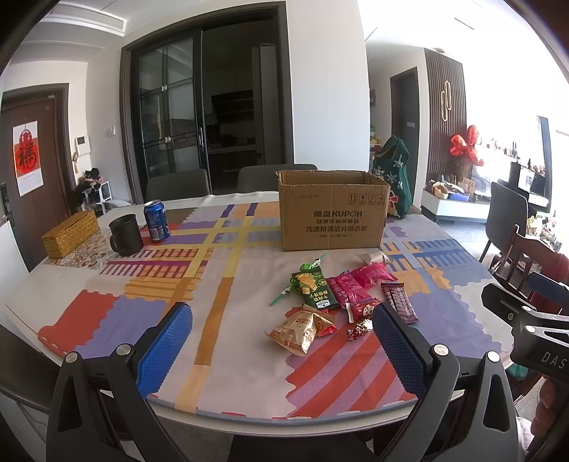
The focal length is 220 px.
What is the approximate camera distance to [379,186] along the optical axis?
0.40 meters

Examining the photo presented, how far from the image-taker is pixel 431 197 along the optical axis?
210.1 cm

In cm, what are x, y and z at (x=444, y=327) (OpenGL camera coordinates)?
(25.2, -13.4, -25.0)

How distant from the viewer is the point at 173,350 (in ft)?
0.26

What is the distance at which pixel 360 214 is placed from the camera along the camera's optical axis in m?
0.43

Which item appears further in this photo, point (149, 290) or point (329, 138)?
point (329, 138)

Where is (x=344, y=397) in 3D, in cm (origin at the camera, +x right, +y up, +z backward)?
(6.9, -17.2, -18.9)

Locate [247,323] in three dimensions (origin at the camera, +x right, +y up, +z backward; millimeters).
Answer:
(-50, -121, -303)

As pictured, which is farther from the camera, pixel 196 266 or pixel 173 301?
pixel 196 266

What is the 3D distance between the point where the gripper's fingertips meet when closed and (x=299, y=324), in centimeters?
14.3

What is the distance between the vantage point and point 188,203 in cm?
87.2

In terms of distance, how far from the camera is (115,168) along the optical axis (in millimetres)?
1579

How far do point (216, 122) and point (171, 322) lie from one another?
4.11 metres

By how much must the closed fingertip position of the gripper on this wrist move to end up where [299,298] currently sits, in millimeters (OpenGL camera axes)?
(28, -58, -218)

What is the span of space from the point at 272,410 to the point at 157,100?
2.20 meters

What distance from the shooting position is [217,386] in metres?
0.21

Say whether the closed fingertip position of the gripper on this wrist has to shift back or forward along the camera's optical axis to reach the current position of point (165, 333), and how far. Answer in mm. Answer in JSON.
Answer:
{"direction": "back", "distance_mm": 54}

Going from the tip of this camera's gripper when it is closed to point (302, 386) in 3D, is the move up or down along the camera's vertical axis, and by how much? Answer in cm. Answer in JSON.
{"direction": "down", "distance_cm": 13.0}

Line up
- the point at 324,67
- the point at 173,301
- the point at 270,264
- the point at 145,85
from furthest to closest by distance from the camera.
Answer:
the point at 145,85, the point at 324,67, the point at 270,264, the point at 173,301

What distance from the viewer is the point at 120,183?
5.447 ft

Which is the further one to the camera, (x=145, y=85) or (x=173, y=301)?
(x=145, y=85)

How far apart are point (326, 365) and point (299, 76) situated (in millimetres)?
1693

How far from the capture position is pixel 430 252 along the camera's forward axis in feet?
1.45

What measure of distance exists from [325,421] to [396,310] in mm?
200

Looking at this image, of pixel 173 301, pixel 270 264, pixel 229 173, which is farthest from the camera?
pixel 229 173

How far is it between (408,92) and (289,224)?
3.48 m

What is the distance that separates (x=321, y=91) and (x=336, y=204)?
4.485ft
